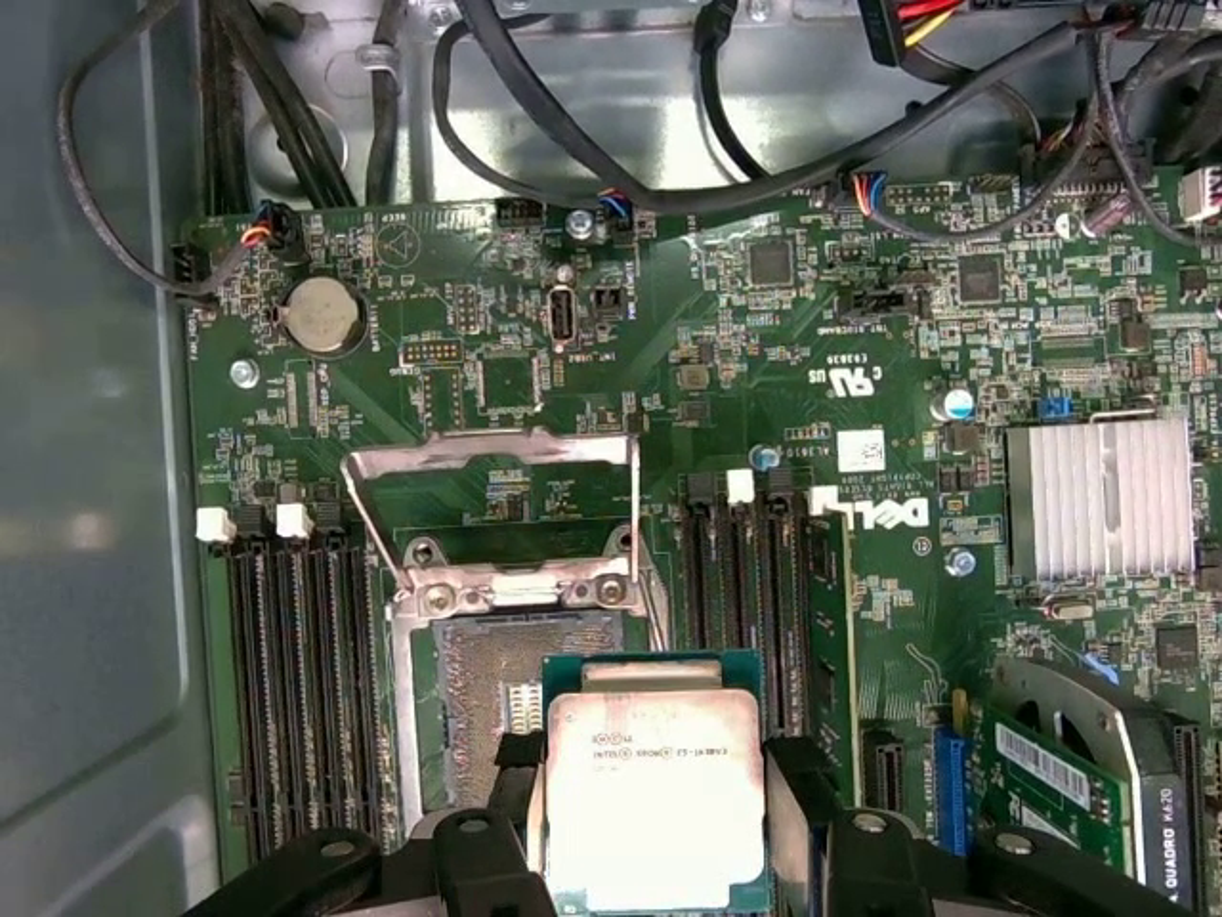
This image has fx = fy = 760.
Q: 9 cm of clearance, enough for the finned heat sink at pixel x=1098, y=501?
A: yes
Q: Quick one: the graphics card at pixel x=1089, y=767 or the finned heat sink at pixel x=1098, y=501, which is farther out from the camera?
A: finned heat sink
Q: From where this photo was taken, how far away is the cpu cover at pixel x=512, y=589? Answer in centimetres. Round it. Just the number.
A: 20
